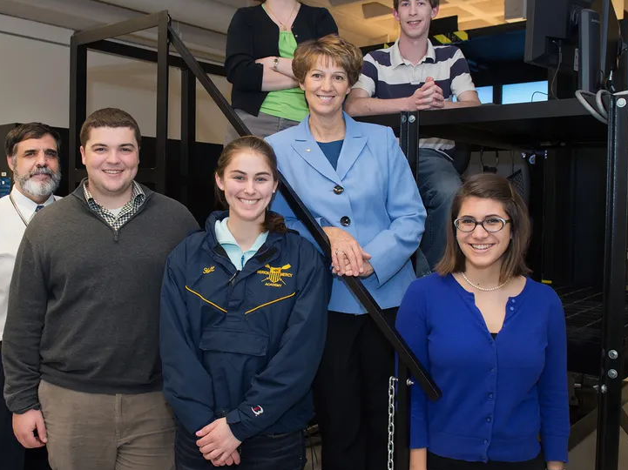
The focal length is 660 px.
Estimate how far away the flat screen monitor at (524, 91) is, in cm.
377.7
